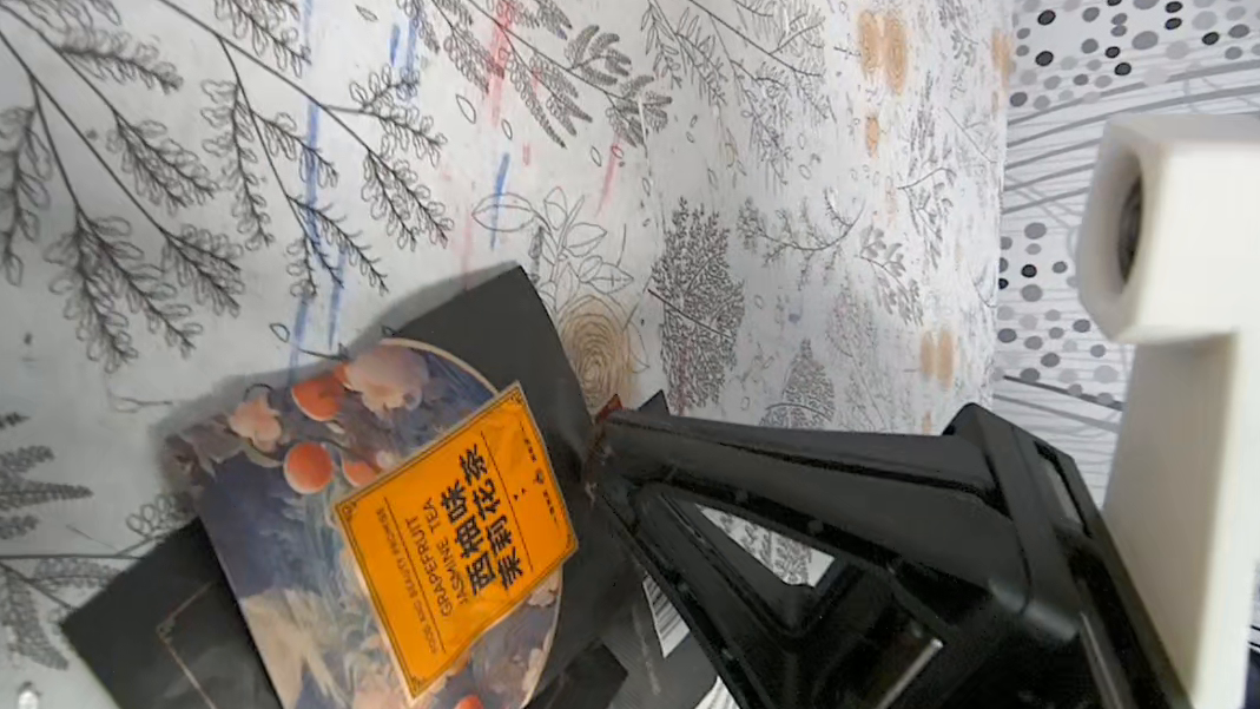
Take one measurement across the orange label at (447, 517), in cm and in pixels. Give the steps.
Real size ≈ 3.7 cm
Opposite edges: (408, 460), (512, 612)
Size in pixels = √((512 - 408)² + (612 - 460)²) = 184 px
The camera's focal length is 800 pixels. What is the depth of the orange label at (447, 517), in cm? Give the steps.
Distance from the camera = focal length × real size / size in pixels = 800 × 3.7 / 184 = 16.1 cm
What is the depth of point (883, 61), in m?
0.389
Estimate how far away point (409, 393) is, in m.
0.152
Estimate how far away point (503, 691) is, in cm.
16.1
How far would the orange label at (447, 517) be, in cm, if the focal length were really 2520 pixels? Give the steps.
Distance from the camera = focal length × real size / size in pixels = 2520 × 3.7 / 184 = 50.7 cm
